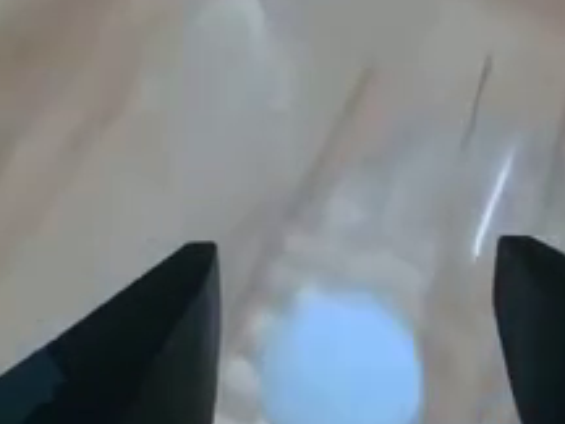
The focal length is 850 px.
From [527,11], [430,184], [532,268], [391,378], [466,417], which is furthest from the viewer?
[527,11]

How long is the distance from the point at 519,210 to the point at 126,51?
4.67 inches

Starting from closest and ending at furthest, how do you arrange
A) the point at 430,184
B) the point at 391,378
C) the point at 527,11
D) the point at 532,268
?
the point at 532,268 → the point at 391,378 → the point at 430,184 → the point at 527,11

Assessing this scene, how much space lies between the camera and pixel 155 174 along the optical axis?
226 mm

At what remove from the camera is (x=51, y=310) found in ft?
0.688

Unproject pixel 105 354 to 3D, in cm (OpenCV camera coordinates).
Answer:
(-1.5, 1.2, 7.5)

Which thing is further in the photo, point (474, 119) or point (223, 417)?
point (474, 119)

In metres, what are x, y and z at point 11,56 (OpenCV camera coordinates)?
(-0.079, -0.046, 0.244)

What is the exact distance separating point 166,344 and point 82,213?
0.490ft

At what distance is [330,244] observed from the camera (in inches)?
8.50

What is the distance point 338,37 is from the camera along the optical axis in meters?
0.245

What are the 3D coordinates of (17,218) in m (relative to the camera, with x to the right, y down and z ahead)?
(-0.069, 0.001, 0.221)

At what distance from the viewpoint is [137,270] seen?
0.701 ft

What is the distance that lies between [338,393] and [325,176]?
3.84 inches

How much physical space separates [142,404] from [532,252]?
2.00 inches

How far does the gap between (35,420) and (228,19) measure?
199 millimetres

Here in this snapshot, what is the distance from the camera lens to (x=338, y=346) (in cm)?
13.7

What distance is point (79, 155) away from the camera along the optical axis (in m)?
0.229

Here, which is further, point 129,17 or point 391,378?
point 129,17

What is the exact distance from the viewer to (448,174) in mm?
224

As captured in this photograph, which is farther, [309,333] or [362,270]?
[362,270]

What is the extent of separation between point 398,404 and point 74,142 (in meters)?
0.132

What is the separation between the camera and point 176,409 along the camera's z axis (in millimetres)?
83
